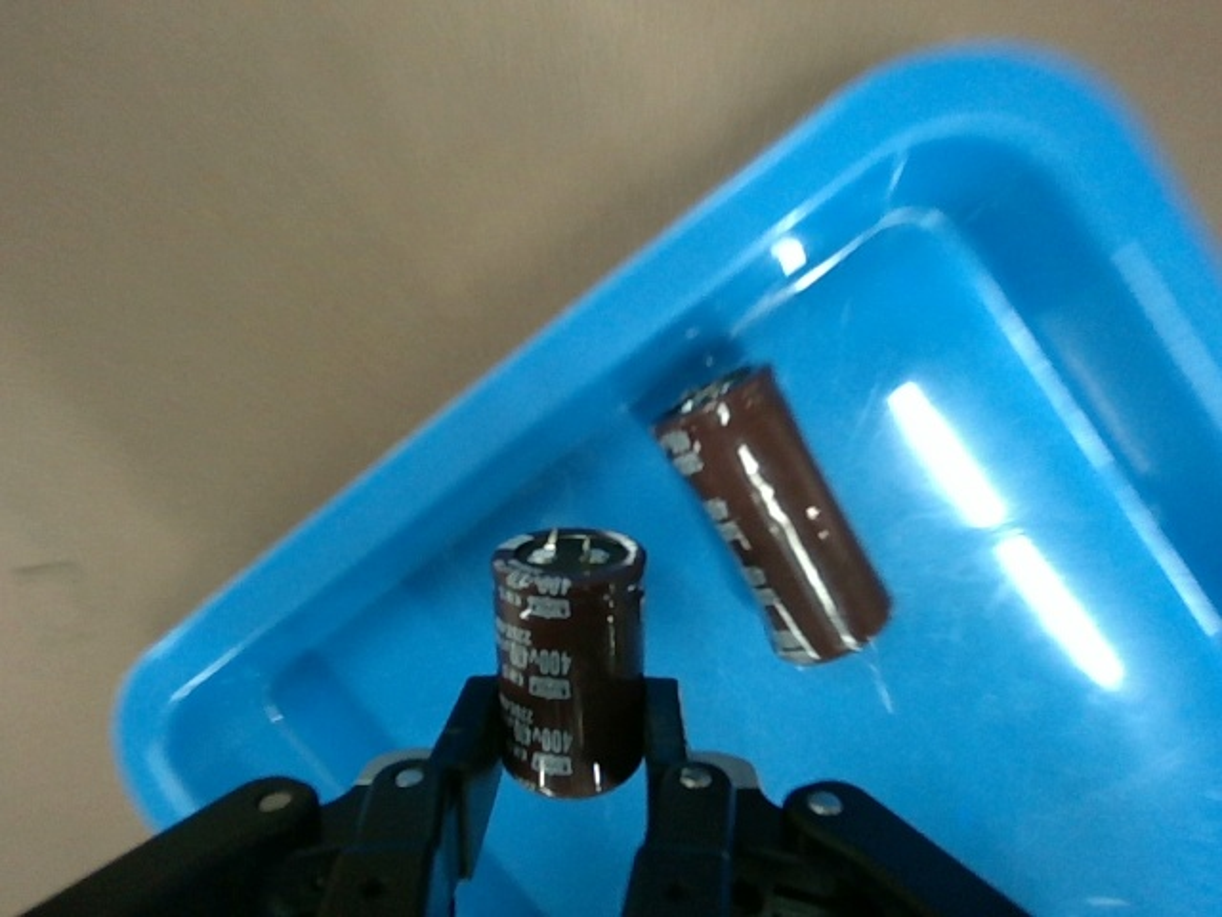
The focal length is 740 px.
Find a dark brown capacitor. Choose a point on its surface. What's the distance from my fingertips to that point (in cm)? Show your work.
Where the fingertips would meet: at (570, 746), depth: about 16.4 cm
Dark brown capacitor: at (732, 438), depth: about 14.9 cm
Forward = object depth - fingertip depth = 14.9 - 16.4 = -1.5 cm
Right of the fingertips: about 3.3 cm
Down from the fingertips: about -6.8 cm
Distance = sqrt(forward^2 + right^2 + down^2) = sqrt((-1.5)^2 + 3.3^2 + (-6.8)^2) = 7.7 cm
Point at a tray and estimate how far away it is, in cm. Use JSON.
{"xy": [965, 266], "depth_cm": 16.0}
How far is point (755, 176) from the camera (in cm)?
13.3
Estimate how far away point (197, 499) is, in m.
0.199
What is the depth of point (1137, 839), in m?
0.187
